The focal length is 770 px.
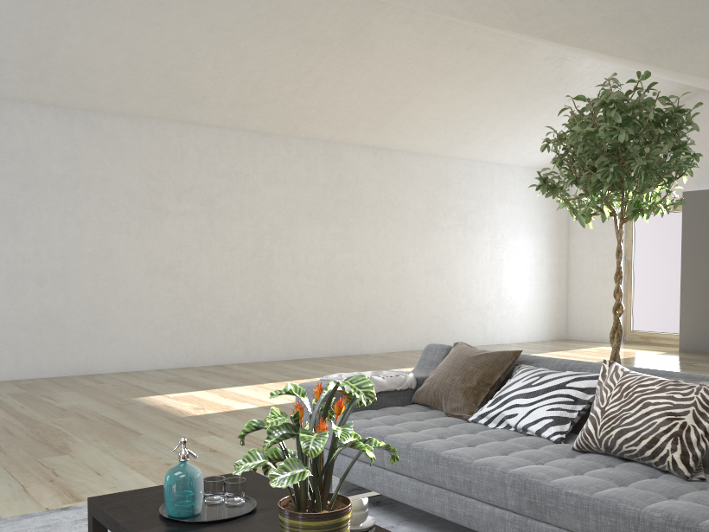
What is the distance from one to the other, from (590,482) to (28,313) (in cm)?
685

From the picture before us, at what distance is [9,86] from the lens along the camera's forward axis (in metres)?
7.66

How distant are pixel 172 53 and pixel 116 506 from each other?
236 inches

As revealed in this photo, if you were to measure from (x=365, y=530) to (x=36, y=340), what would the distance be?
6.69m

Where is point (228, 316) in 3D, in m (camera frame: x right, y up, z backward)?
(-1.48, -0.60, -9.14)

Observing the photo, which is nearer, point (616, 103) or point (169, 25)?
point (616, 103)

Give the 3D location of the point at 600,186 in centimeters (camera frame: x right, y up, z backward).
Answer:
(113, 37, -351)

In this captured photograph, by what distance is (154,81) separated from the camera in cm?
803

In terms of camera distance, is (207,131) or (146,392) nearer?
(146,392)

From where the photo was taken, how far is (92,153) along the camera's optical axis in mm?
8287

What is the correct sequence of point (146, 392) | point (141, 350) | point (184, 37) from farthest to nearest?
point (141, 350), point (184, 37), point (146, 392)

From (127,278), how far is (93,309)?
1.60 feet

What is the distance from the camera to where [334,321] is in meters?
9.99

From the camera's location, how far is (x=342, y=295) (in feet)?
33.0

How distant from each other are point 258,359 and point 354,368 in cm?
133

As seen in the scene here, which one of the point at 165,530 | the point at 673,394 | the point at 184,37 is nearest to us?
the point at 165,530

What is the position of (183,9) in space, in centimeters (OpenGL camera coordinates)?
(-152, 228, -711)

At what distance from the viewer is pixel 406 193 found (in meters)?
10.7

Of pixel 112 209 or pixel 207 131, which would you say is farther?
pixel 207 131

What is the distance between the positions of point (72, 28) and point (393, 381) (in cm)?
498

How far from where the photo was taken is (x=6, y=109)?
783cm

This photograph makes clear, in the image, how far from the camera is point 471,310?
11.4m

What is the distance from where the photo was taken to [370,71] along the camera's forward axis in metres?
8.64
